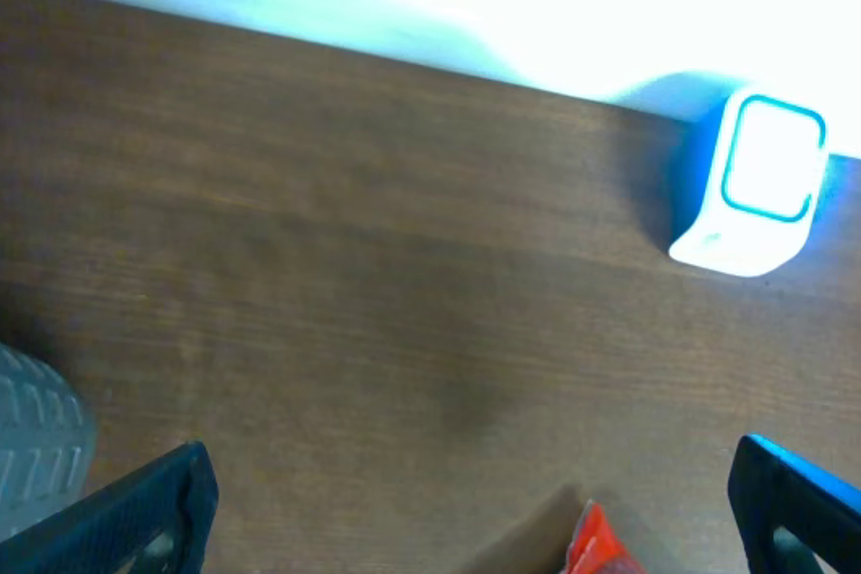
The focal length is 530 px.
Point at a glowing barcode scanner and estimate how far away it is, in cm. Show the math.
Pixel: (754, 161)
Edge pixels: (726, 273), (770, 96)
Apparent span = sqrt((770 - 726)**2 + (273 - 96)**2) = 182 px
Actual span ~ 13.7 cm
Depth = focal length * actual span / apparent span = 530 * 13.7 / 182 = 39.9 cm
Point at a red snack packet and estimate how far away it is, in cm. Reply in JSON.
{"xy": [592, 534], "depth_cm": 35.6}
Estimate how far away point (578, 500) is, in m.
0.369
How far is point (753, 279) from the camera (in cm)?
44.5
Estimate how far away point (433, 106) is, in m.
0.431
